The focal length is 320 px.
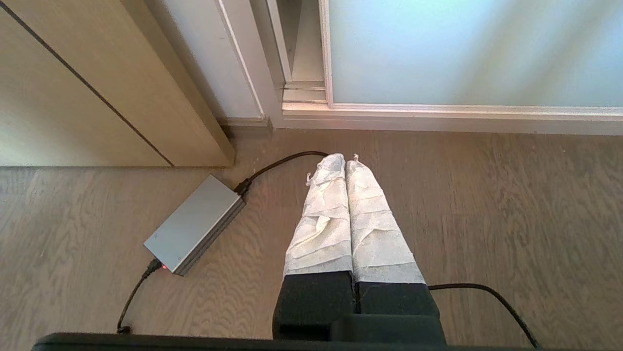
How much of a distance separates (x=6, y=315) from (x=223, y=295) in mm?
515

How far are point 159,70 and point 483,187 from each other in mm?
731

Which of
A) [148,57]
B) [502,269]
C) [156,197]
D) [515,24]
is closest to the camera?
[148,57]

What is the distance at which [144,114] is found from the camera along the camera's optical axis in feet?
1.982

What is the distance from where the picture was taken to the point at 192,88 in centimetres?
58.0

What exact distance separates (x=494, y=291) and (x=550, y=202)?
0.263 m

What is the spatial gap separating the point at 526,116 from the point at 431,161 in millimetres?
244

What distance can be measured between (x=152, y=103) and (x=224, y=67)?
0.530ft

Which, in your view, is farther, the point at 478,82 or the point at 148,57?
the point at 478,82

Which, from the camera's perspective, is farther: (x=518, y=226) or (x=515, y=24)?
(x=518, y=226)

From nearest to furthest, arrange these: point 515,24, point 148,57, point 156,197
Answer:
point 148,57 < point 515,24 < point 156,197

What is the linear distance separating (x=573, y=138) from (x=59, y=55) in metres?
1.098

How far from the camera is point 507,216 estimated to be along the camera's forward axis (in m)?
0.728

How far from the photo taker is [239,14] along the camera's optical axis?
0.541m

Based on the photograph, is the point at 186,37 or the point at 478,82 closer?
the point at 186,37

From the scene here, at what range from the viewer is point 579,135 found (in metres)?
0.799

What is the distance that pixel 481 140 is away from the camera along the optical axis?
0.814 meters

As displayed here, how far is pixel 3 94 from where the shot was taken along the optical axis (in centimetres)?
56.5

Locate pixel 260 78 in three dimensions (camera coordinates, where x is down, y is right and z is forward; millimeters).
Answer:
(-222, -115, 689)

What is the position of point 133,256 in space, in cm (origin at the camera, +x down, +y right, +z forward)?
(18.5, -43.6, 76.1)

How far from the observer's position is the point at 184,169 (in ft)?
2.777

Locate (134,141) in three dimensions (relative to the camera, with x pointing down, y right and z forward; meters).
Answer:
(-0.087, -0.399, 0.700)

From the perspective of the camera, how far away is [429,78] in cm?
68.8
